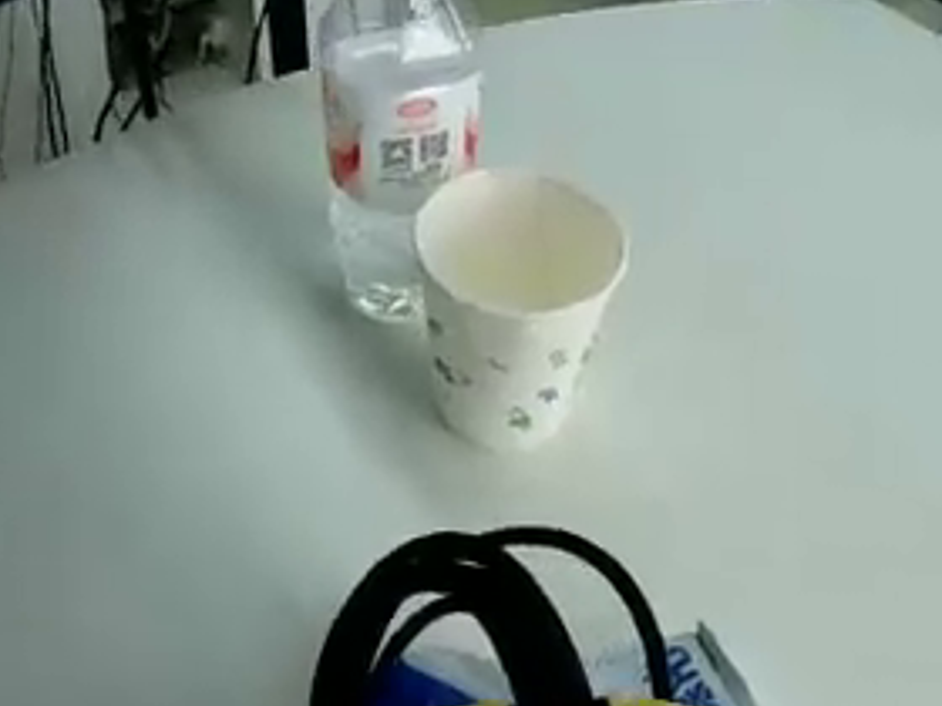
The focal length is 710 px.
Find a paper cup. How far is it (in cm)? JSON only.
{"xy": [523, 253], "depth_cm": 23.2}
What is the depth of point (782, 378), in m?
0.306
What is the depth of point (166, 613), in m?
0.204
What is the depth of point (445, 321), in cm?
21.6
